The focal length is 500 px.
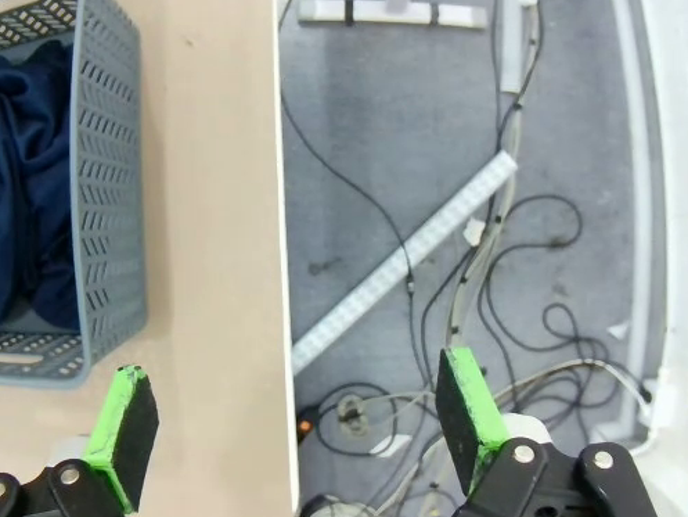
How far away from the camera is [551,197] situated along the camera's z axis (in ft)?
4.175

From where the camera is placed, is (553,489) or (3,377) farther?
(3,377)

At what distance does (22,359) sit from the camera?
1.108 ft

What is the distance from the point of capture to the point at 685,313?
3.594 ft

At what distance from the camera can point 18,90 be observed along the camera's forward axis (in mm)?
341

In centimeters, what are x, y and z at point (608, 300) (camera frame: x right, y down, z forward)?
(74.5, 11.7, 127.9)

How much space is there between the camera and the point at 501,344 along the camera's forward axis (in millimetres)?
1298

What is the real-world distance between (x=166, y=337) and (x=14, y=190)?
0.181 meters

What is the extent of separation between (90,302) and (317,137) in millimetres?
1022

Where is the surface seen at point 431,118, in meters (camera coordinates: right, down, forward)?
(0.229, -0.361, 1.257)

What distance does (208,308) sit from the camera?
0.417m

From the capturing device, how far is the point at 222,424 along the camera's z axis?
419 mm

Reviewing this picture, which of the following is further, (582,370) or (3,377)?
(582,370)

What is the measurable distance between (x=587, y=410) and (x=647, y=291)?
376 millimetres

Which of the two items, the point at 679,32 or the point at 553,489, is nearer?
the point at 553,489

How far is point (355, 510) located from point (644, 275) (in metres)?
1.058

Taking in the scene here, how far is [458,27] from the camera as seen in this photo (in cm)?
125.1
